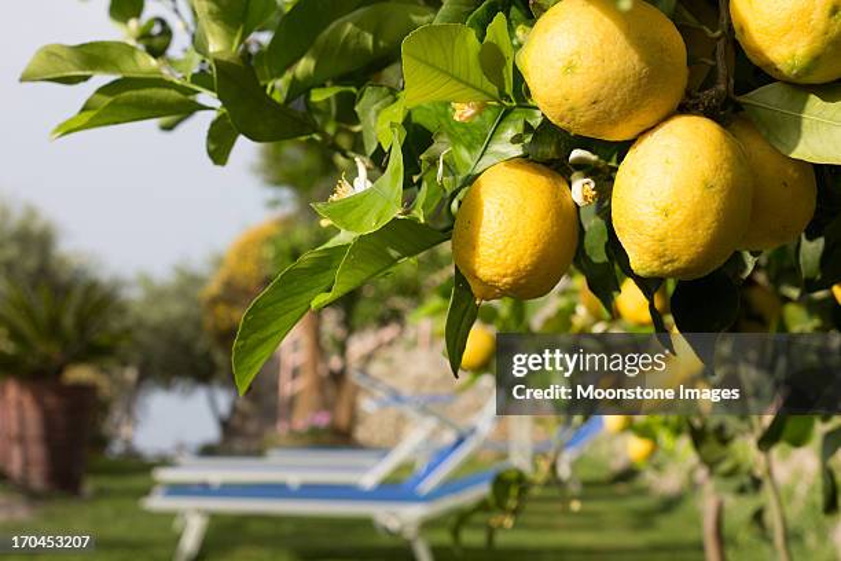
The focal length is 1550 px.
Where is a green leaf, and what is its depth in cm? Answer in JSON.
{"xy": [131, 105], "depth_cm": 88.3}
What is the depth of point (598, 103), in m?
0.804
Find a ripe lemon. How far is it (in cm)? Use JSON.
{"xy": [682, 198], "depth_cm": 80.4}
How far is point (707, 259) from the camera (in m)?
0.807
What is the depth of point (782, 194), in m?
0.816
